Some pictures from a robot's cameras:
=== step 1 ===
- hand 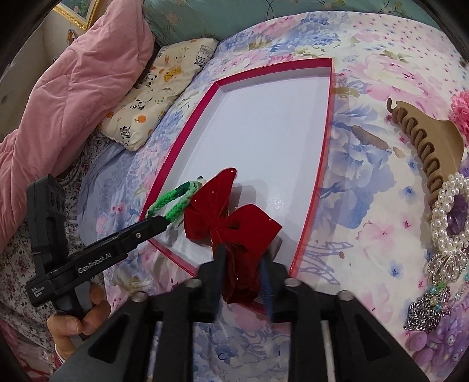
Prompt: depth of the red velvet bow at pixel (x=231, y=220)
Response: The camera is 14.3cm from the red velvet bow at pixel (x=231, y=220).

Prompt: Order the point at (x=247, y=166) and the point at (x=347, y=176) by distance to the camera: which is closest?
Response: Going with the point at (x=347, y=176).

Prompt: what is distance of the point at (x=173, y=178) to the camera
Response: I'd say 25.7cm.

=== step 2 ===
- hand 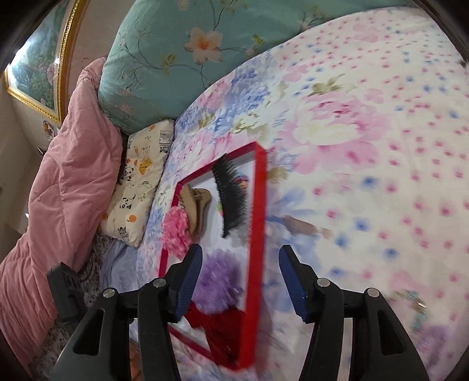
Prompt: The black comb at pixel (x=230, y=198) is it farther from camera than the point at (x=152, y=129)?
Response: nope

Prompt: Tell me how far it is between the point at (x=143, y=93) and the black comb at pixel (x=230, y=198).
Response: Looks like 49.1cm.

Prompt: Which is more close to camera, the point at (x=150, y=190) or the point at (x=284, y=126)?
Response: the point at (x=284, y=126)

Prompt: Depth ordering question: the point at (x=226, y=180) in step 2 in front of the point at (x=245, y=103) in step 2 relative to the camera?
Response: yep

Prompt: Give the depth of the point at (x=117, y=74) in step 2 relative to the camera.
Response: It's about 36.6cm away.

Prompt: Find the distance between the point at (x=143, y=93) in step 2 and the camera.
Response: 44.4cm, roughly.

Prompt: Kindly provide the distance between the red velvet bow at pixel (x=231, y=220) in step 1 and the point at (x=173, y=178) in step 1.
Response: It comes to 15.5cm.

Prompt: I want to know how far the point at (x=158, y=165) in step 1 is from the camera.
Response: Somewhere near 31.3cm.

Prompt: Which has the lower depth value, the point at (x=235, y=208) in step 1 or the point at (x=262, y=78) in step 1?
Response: Going with the point at (x=235, y=208) in step 1.

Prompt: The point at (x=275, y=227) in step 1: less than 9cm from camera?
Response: nope

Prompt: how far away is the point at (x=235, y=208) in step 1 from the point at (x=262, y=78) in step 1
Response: Roughly 21.7cm in a straight line.

